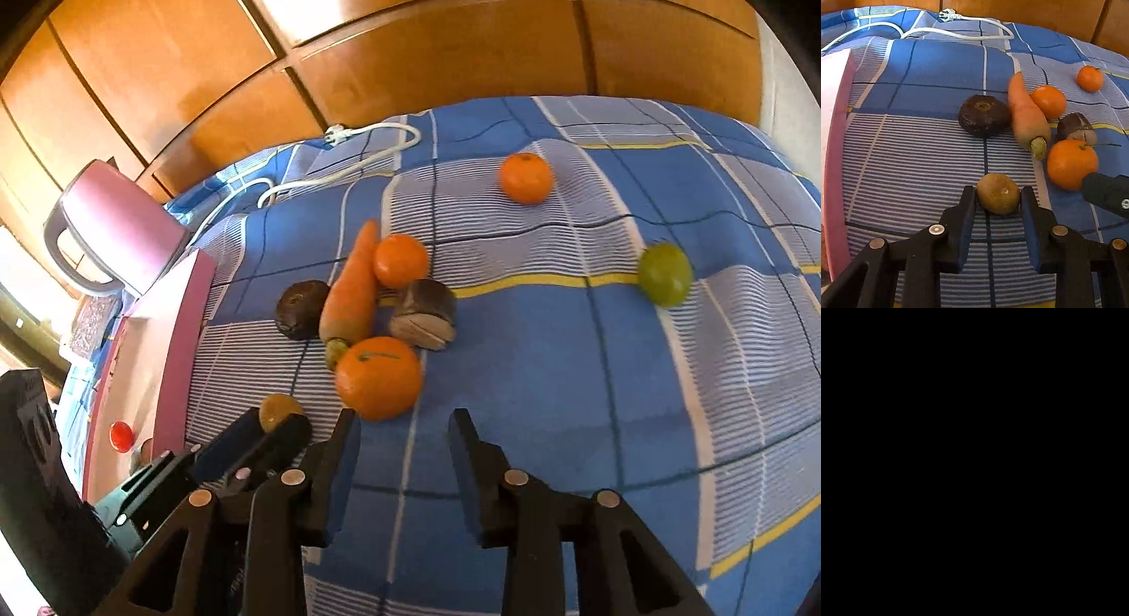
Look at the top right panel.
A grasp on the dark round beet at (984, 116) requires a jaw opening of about four centimetres.
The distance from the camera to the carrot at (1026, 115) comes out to sixteen centimetres.
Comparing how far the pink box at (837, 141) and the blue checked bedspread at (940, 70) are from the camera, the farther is the blue checked bedspread.
